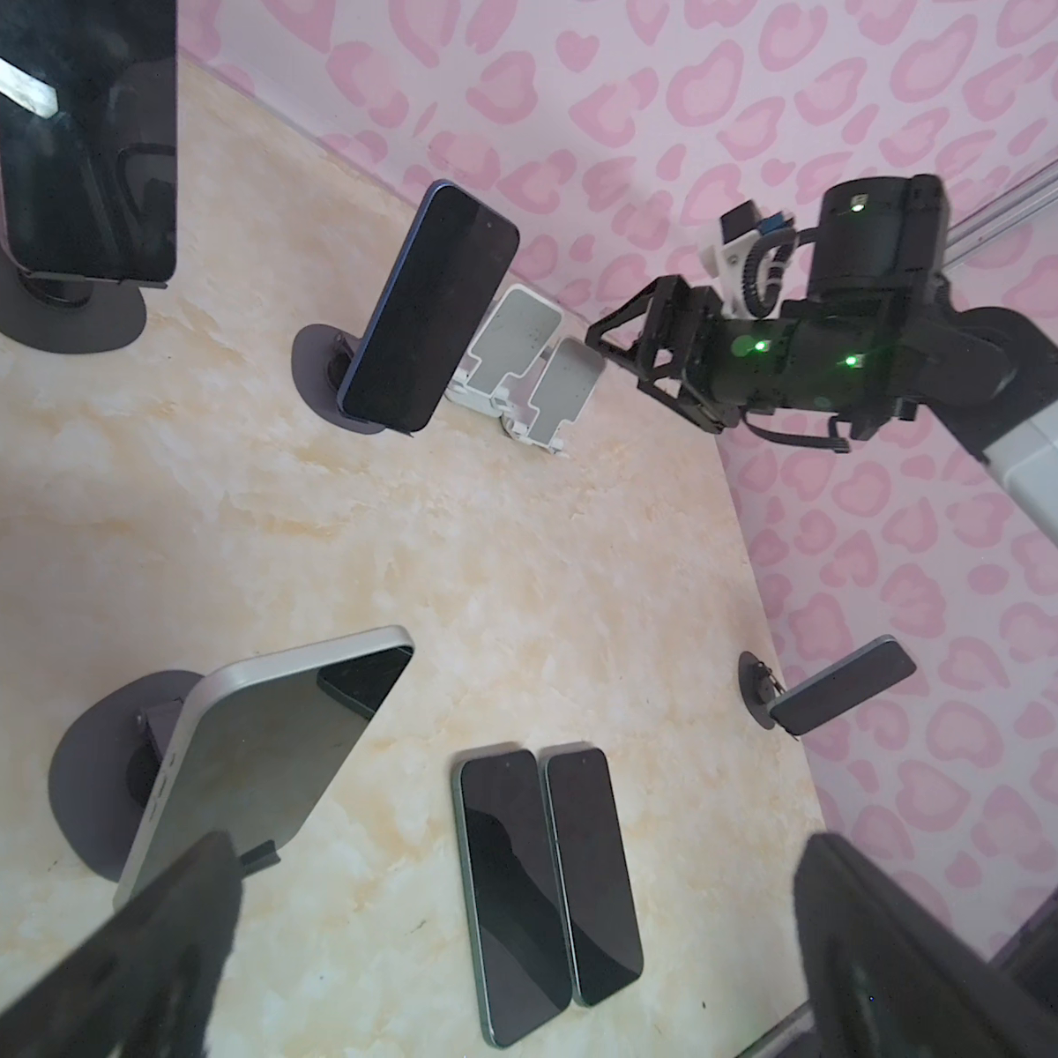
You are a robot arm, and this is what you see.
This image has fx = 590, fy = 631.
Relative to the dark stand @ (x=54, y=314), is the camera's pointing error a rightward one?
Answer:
yes
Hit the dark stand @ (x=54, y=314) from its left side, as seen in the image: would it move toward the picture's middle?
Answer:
yes
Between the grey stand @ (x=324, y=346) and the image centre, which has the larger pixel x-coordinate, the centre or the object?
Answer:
the centre
